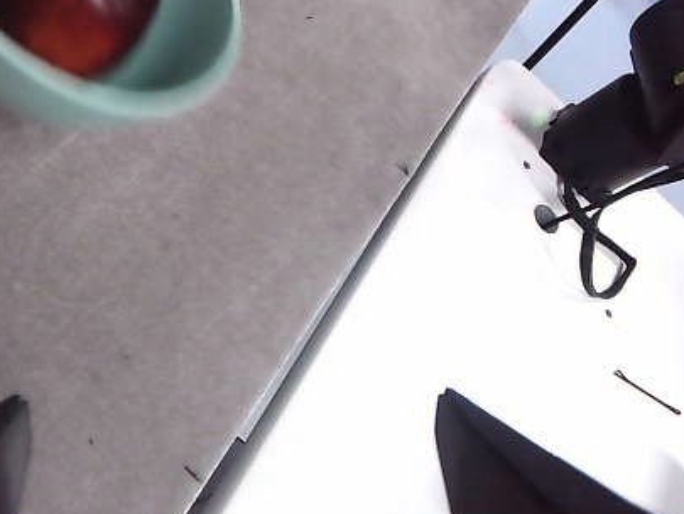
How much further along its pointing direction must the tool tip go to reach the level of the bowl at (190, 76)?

approx. 20.0 centimeters

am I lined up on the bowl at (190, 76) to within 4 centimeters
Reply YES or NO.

YES

